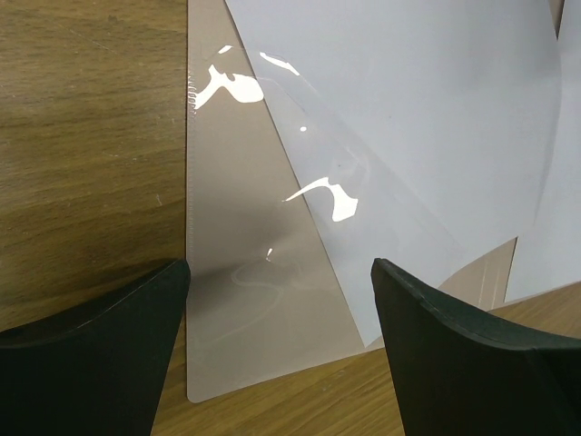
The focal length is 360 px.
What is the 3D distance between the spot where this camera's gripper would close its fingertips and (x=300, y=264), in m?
0.038

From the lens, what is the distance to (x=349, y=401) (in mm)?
228

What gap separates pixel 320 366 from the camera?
0.684 feet

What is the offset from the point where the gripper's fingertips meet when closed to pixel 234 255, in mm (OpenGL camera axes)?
(-21, 3, -16)

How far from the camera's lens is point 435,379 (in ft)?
0.283

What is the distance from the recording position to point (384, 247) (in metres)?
0.216

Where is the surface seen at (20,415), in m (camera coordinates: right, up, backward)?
(-0.049, -0.034, -0.063)

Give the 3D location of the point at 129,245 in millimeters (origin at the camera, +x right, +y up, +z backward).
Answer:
(-65, -9, -141)

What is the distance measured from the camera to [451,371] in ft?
0.253

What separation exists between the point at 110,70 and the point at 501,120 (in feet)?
0.823

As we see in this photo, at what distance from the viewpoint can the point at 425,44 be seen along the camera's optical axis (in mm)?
201

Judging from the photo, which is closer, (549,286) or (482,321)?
(482,321)

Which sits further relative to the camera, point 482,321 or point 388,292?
point 388,292

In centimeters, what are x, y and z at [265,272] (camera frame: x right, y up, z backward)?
(-1.4, -2.5, -17.6)

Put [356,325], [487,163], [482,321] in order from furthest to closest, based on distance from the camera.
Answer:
1. [487,163]
2. [356,325]
3. [482,321]

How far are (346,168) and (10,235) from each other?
0.481 ft

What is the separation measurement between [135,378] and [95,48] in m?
0.110

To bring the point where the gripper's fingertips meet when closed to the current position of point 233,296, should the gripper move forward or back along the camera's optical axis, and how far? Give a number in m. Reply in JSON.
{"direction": "forward", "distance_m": 0.021}

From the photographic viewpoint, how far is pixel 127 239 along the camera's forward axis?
14.0cm

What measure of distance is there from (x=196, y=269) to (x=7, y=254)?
67 millimetres

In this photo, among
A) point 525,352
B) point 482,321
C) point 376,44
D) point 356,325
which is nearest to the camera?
point 525,352

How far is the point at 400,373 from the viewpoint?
114mm

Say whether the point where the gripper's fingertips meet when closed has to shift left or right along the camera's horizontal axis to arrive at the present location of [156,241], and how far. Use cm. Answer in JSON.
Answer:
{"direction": "left", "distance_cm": 5.0}

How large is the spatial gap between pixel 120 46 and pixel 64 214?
2.50 inches

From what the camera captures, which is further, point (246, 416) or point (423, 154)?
point (423, 154)

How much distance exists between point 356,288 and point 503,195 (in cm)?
15.2

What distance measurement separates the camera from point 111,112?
0.422ft
